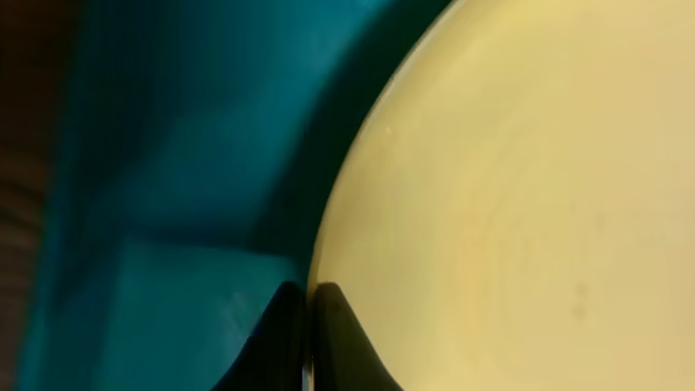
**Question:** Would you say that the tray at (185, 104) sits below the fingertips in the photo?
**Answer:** nope

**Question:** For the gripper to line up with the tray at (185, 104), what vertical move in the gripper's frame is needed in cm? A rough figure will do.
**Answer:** up by 4 centimeters

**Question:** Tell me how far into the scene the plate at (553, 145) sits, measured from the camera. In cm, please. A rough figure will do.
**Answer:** 11 centimeters

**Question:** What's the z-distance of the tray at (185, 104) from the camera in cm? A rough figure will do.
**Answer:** 10 centimeters

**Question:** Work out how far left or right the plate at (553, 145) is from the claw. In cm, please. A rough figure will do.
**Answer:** right by 6 centimeters

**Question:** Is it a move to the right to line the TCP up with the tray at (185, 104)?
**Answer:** nope

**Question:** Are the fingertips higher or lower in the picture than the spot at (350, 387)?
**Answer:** higher

